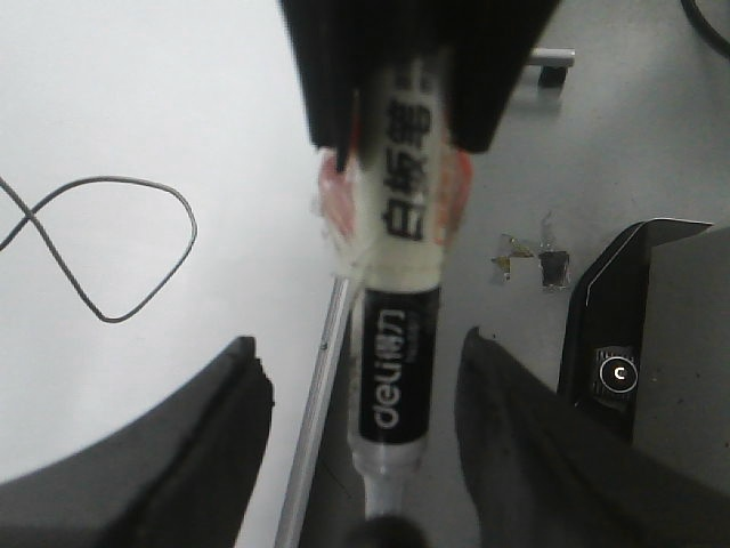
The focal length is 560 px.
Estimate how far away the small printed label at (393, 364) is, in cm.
9.6
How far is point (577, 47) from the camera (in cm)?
127.5
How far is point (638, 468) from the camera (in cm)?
7.0
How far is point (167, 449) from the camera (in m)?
0.07
